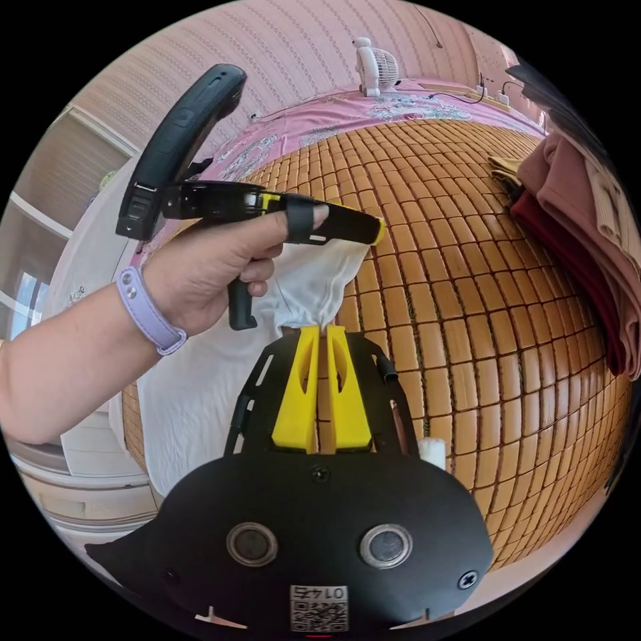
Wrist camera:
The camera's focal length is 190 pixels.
The range from the camera to the point at (346, 493) is 3.9 cm.
Of the point at (310, 318) and the point at (438, 358), the one farther from the camera is the point at (310, 318).
The point at (400, 314) sits 14.9 cm from the camera.
Weighing the point at (201, 356) against the point at (269, 170) for camera distance, the nearer is the point at (201, 356).
The point at (414, 280) sits 15.1 cm from the camera.
The direct distance between the point at (346, 493) and the point at (269, 170) works out to 49.4 cm.
